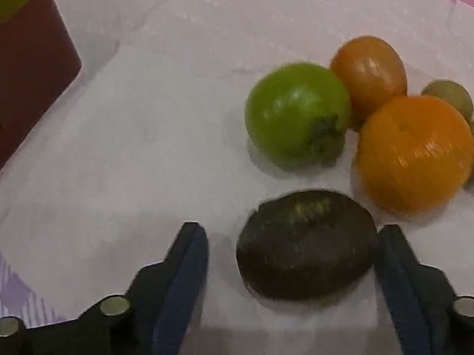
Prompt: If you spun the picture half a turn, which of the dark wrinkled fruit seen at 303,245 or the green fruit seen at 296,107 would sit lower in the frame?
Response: the green fruit

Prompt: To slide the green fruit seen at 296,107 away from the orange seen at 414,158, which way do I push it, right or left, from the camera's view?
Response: left

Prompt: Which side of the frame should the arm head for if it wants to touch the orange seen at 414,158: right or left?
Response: right

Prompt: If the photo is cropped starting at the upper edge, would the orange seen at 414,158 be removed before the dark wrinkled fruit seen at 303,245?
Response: yes

